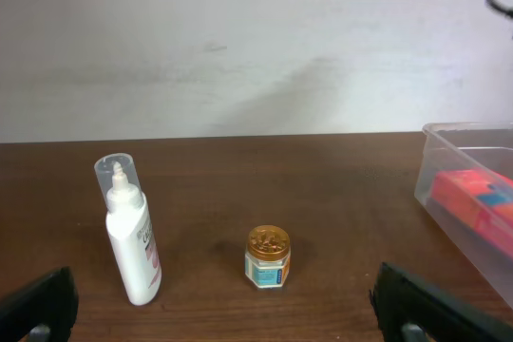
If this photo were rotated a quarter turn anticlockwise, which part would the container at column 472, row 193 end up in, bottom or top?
Top
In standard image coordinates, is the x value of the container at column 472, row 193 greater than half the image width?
Yes
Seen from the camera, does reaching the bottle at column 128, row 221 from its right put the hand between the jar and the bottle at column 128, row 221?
Yes
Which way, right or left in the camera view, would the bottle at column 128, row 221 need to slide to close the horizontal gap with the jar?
Right
